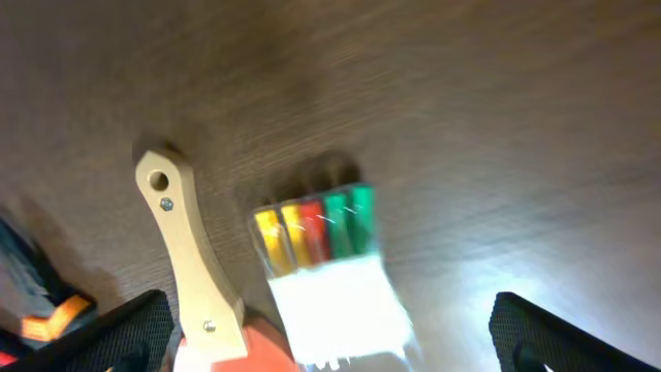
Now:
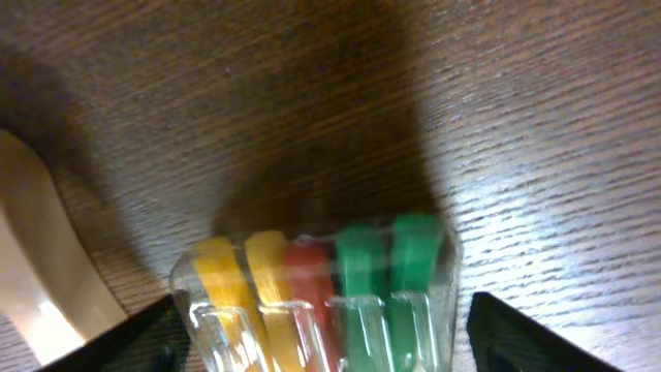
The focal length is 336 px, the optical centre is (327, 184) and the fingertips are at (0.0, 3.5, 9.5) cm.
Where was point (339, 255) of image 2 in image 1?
[326, 205]
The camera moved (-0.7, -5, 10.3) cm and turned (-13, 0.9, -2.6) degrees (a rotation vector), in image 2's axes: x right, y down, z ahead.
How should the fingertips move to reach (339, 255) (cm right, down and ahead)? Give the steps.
Match in image 1: (326, 205)
Lens distortion: small
Without the rotation = (326, 205) rotated by (13, -0.9, 2.6) degrees = (321, 128)
Disparity in y = 128 − 255 = -127 px
Pixels from centre = 128 − 184 = -56 px
Depth = (focal length × move down − pixels from centre × move ahead) / disparity = (336 × (-5) − (-56) × 10.3) / (-127) = (-1680 − (-576.8)) / (-127) = -1103.2 / (-127) = 8.7 cm
Right of the camera = (x − centre x) × depth / focal length = (339 − 327) × 8.7 / 336 = 0.3 cm
Down from the camera = (y − centre y) × depth / focal length = (255 − 184) × 8.7 / 336 = 1.8 cm
From the fingertips = (right, down, depth) − fingertips = (0.3, 1.8, 8.7) − (0.0, 3.5, 9.5) = (0.3, -1.7, -0.8) cm
If I closed now, would that point be between the fingertips? no
